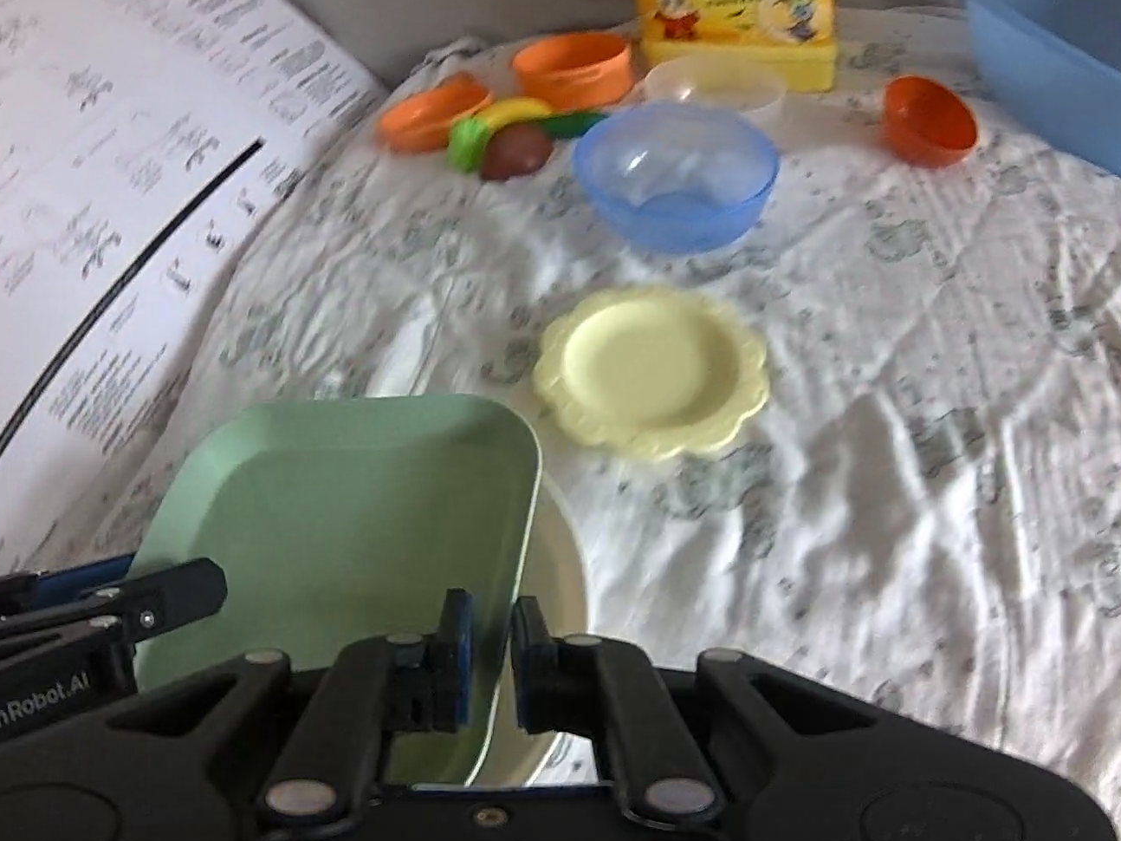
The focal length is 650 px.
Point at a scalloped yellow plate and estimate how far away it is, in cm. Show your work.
Position in the image: (653, 369)
Edges: (531, 378), (766, 371)
Apparent span = √((766 − 531)² + (378 − 371)²) = 235 px
Actual span ≈ 9.9 cm
Distance = focal length × actual span / apparent span = 650 × 9.9 / 235 = 27.4 cm
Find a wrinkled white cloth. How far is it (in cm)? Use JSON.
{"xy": [897, 487], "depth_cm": 20.2}
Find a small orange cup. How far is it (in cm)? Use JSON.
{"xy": [928, 118], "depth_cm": 29.5}
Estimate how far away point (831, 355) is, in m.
0.248
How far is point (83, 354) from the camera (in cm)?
38.4
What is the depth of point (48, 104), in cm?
39.6
